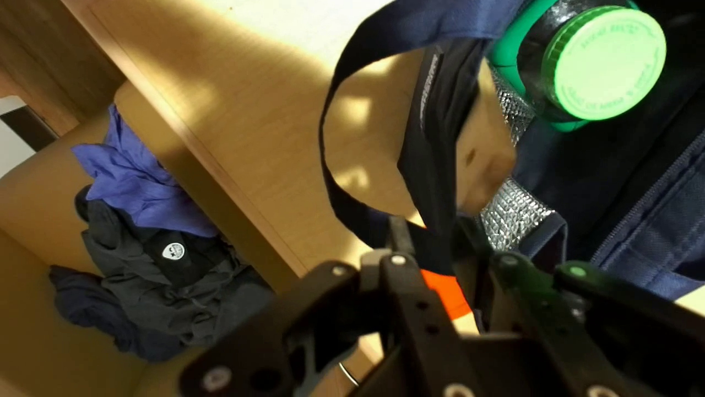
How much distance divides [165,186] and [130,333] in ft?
1.283

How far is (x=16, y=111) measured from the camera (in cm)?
116.1

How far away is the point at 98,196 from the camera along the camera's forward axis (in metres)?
0.676

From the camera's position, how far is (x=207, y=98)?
1.387 ft

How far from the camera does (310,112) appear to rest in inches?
16.88

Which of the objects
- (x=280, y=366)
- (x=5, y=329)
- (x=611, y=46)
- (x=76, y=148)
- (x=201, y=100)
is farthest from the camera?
(x=5, y=329)

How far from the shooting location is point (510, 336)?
0.315 ft

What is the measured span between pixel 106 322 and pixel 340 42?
83.0 cm

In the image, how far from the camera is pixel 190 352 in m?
0.894

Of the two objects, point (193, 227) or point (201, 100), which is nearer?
point (201, 100)

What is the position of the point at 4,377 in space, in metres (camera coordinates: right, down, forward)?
(-0.650, 0.328, 0.747)

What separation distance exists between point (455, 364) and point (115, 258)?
86.1 cm

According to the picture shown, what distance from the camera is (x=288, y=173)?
460mm

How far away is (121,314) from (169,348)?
12.8 cm

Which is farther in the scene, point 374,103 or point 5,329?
point 5,329

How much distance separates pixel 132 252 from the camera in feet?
2.338

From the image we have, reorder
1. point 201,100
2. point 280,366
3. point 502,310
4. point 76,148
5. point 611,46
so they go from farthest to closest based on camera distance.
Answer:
point 76,148, point 201,100, point 611,46, point 502,310, point 280,366

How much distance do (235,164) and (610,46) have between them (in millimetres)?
367

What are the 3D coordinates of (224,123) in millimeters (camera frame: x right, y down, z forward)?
(-142, -82, 434)

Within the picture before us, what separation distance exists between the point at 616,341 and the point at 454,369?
0.064 meters

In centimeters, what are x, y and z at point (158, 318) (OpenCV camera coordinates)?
(-38.6, 23.3, 78.9)

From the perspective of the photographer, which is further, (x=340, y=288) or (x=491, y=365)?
(x=340, y=288)

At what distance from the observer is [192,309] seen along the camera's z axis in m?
0.783
